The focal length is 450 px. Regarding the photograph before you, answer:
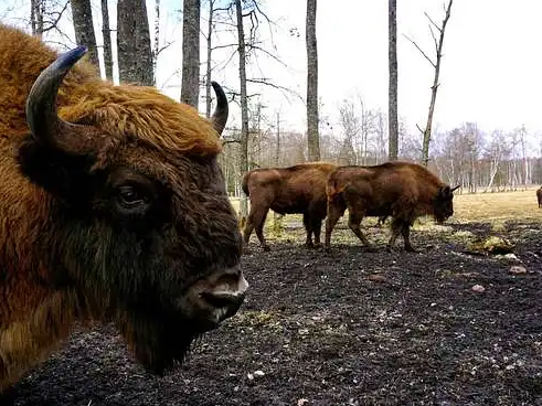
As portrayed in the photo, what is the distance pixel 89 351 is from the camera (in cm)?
463

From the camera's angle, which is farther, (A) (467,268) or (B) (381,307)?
(A) (467,268)

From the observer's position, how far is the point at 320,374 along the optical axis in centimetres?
409

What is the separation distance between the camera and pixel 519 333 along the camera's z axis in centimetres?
512

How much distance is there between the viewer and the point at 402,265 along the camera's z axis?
9.32 m

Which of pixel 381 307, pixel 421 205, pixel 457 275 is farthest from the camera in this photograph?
pixel 421 205

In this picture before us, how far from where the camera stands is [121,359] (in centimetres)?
444

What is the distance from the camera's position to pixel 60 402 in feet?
11.6

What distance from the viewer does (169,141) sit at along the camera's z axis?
2168 mm

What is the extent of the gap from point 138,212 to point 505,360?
3.91 m

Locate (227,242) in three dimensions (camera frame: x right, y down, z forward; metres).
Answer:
(-0.21, 0.19, 2.15)

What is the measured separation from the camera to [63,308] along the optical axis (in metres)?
2.40

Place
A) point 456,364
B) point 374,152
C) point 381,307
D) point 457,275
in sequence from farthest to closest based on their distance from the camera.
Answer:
point 374,152, point 457,275, point 381,307, point 456,364

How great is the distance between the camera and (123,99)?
91.3 inches

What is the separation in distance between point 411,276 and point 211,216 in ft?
22.1

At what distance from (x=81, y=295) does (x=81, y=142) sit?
0.87 m

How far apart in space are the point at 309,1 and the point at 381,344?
44.4ft

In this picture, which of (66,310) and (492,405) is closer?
(66,310)

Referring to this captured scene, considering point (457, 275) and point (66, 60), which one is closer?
point (66, 60)

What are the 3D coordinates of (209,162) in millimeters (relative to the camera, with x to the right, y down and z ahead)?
(-320, -207, 2301)

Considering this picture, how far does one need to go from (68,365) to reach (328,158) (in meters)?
46.1

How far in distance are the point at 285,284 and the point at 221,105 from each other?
5.19 metres

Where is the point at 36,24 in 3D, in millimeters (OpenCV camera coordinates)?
(-8056, -6132, 15080)
